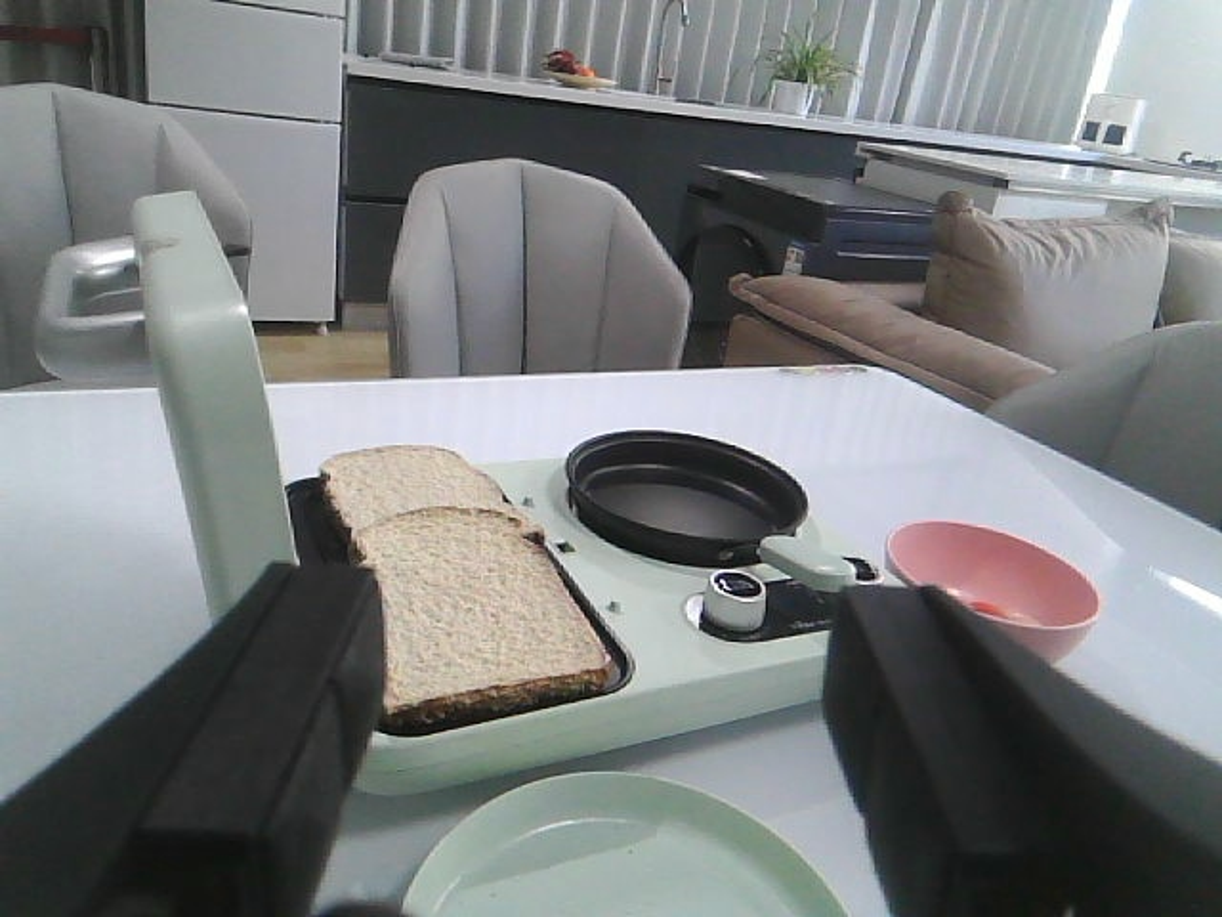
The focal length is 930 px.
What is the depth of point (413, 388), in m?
0.938
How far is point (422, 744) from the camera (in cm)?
40.1
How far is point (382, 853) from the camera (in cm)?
41.0
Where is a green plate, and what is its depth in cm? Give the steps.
Pixel: (611, 860)
Edge pixels: (436, 844), (791, 844)
Apparent size = 791 − 436 = 355 px
Real size ≈ 15.6 cm
Distance from the camera = focal length × real size ÷ apparent size = 930 × 15.6 ÷ 355 = 40.9 cm
